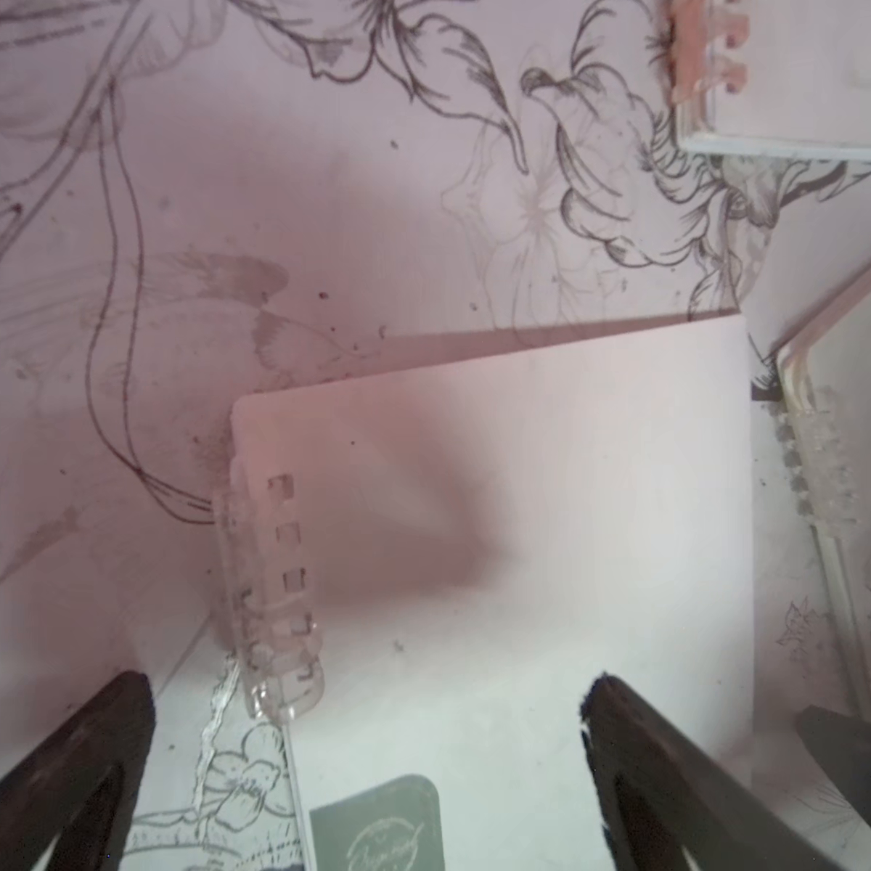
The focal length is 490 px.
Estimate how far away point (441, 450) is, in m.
0.117
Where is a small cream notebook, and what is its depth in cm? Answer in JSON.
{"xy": [519, 497], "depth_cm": 12.6}
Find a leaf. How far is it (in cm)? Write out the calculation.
Location: (451, 83)
Edge pixels: (444, 115), (487, 52)
Size in the image = sqrt((487 - 444)^2 + (115 - 52)^2) = 76 px
Physical size: about 1.7 cm
Distance from the camera = focal length * physical size / size in the image = 490 * 1.7 / 76 = 11.0 cm
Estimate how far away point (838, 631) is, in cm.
18.0
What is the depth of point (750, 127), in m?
0.125
